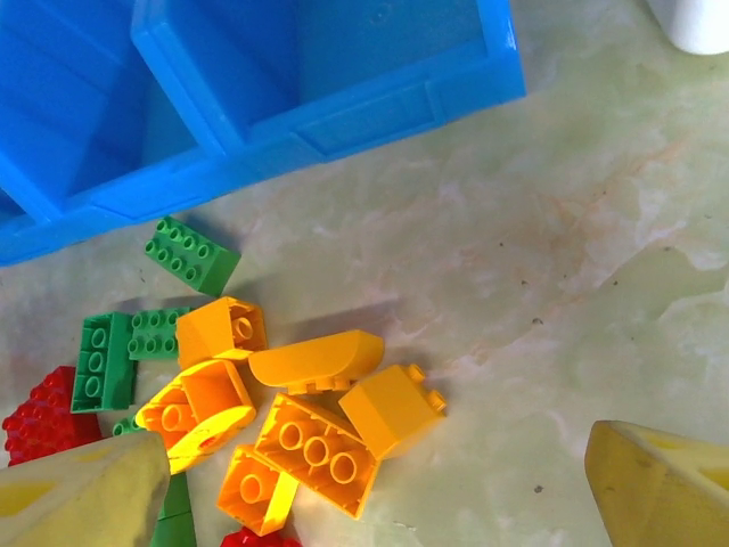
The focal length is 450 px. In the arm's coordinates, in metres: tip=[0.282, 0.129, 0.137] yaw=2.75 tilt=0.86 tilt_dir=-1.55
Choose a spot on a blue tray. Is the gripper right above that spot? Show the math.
Blue tray: at (285, 125)
Where the gripper would land: (494, 435)
Gap right in the image ≈ -0.078 m
Gap up in the image ≈ 0.152 m
Image right, in the arm's axes = (cos(yaw), sin(yaw)) = (cos(2.75), sin(2.75)) = (-0.924, 0.382)
Image up, in the arm's axes = (-sin(yaw), cos(yaw)) = (-0.382, -0.924)
Move = gap right · image right + gap up · image up = -0.078 · (-0.924, 0.382) + 0.152 · (-0.382, -0.924) = (0.014, -0.170) m
Goal = tip + move = (0.282, 0.129) + (0.014, -0.170) = (0.296, -0.041) m
Length of the move = √(0.014² + (-0.170)²) = 0.171 m
Lined up (within 0.02 m)? 0.171 ≥ 0.02, so no
